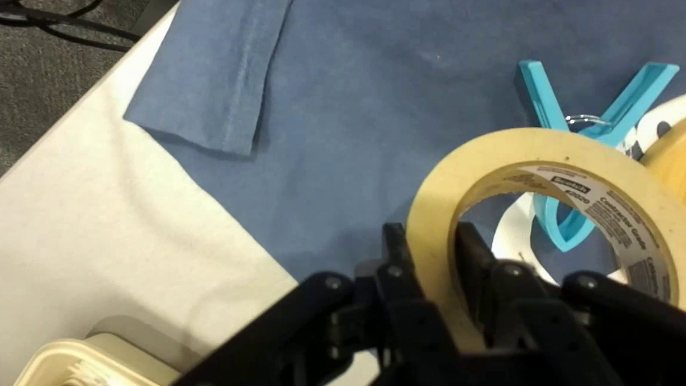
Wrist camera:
measured depth of the tape located at [522, 145]: 171 mm
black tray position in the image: black tray not found
distance camera to the point at [0, 86]: 998 mm
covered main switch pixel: not in frame
the point at [24, 150] camera distance: 1060 mm
